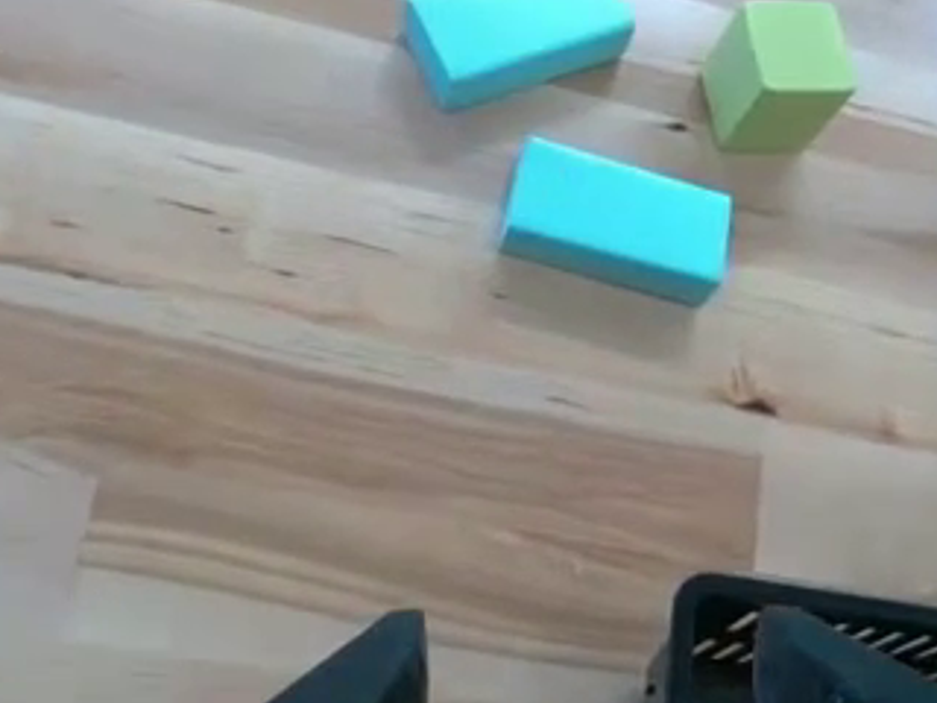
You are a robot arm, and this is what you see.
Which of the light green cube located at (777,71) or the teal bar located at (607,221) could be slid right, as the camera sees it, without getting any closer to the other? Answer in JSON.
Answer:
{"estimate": "the light green cube"}
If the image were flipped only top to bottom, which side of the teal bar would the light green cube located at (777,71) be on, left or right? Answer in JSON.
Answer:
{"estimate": "right"}
